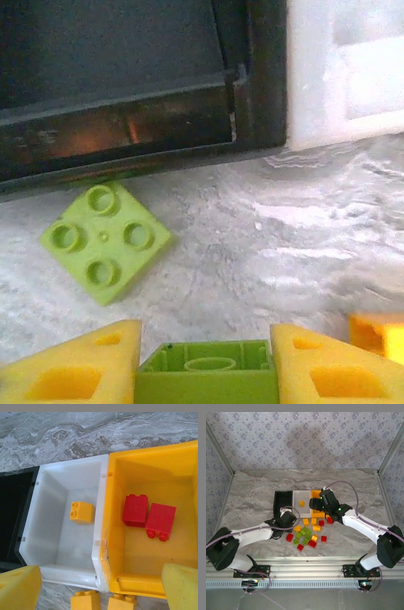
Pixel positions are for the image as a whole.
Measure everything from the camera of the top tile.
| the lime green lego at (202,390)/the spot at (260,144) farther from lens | the spot at (260,144) |
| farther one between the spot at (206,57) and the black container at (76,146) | the spot at (206,57) |
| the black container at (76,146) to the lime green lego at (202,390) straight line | 76 millimeters |
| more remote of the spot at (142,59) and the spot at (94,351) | the spot at (142,59) |
